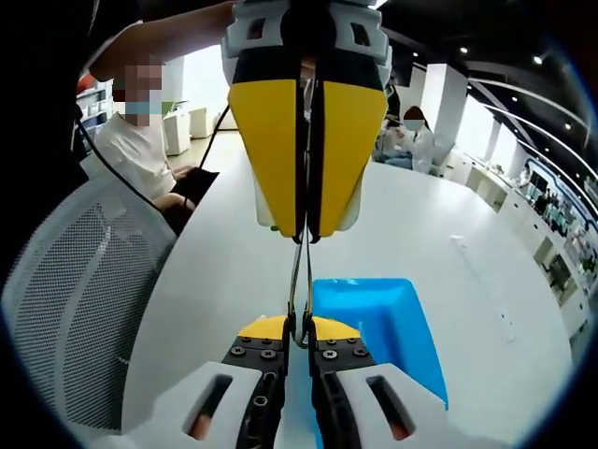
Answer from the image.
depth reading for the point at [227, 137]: 336 centimetres
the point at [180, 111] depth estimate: 246 centimetres
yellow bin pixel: No yellow bin in this image
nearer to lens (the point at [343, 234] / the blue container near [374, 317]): The blue container near [374, 317]
